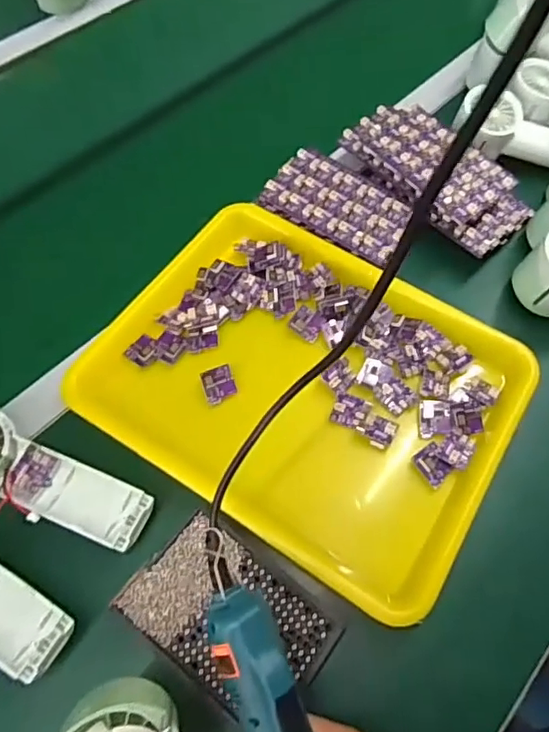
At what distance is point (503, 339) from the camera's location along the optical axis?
17.77 inches

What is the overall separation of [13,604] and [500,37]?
68.6cm

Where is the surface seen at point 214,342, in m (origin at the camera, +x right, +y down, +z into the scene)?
(-0.050, -0.024, 0.499)

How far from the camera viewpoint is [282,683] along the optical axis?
0.299 m

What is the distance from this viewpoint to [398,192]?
1.718 feet

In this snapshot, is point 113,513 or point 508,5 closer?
point 113,513

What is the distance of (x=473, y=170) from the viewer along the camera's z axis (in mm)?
498

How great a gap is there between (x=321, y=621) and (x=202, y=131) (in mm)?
523

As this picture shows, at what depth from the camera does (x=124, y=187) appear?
0.586 meters

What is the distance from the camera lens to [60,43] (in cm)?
77.2

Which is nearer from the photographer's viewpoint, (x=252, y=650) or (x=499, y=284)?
(x=252, y=650)

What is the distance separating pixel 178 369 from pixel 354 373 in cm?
15.5

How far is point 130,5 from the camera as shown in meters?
0.789

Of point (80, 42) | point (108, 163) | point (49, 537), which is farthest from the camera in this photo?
point (80, 42)

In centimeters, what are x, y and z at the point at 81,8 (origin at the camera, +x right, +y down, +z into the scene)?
(-25.8, -49.2, 74.5)

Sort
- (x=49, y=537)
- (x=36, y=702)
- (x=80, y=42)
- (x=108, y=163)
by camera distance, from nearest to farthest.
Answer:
(x=49, y=537) < (x=36, y=702) < (x=108, y=163) < (x=80, y=42)

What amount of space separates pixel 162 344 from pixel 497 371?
0.961ft

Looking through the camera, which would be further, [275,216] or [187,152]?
[187,152]

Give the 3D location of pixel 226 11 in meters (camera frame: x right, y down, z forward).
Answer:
(-0.076, -0.601, 0.892)

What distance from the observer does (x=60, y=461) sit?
44.2 centimetres

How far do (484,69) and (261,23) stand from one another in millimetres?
512

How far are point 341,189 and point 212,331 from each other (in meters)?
0.192

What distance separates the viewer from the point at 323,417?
1.494ft
